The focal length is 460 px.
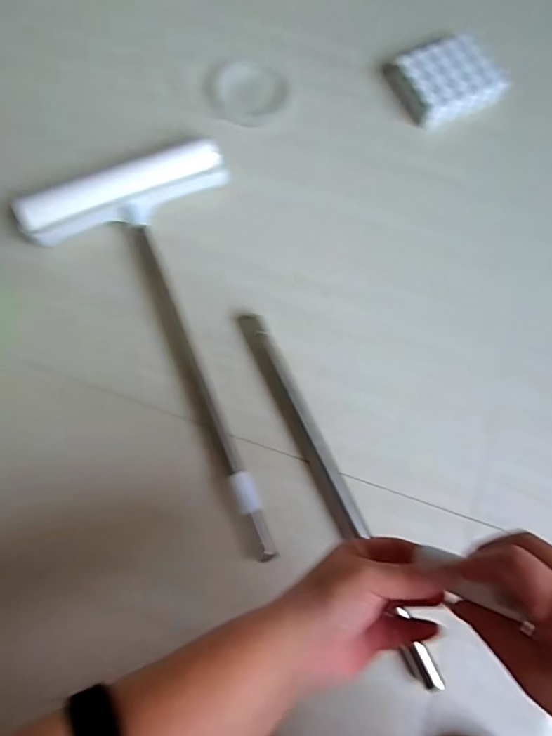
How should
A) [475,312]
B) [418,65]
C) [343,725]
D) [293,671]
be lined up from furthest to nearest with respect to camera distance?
[418,65]
[475,312]
[343,725]
[293,671]

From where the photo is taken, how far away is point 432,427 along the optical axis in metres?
0.520

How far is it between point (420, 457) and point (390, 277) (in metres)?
0.229

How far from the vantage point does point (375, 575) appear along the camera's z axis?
276mm

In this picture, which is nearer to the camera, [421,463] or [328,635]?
[328,635]

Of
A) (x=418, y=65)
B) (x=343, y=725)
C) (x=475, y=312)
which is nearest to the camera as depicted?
(x=343, y=725)

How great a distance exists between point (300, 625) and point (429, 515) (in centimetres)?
28.7

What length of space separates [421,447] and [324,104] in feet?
1.651

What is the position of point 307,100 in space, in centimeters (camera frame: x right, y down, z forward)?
(4.5, -38.6, 66.5)

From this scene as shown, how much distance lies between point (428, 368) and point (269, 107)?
0.434 m

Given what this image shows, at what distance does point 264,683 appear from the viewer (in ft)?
0.826

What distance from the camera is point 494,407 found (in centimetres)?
51.4

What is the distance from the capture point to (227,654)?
24.9 centimetres

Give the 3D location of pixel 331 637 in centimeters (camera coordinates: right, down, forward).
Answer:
(3.2, 15.5, 26.6)

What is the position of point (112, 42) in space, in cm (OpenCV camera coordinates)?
(-22.0, -43.9, 62.2)

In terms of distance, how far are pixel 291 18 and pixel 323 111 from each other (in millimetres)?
120

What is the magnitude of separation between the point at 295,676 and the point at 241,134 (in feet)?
2.106

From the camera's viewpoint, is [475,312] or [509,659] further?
[475,312]

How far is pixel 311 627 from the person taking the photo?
0.869 feet

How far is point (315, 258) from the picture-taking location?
620 millimetres

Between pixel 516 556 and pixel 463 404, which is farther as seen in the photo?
pixel 463 404

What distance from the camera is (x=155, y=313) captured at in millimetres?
546

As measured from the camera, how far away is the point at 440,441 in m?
0.517
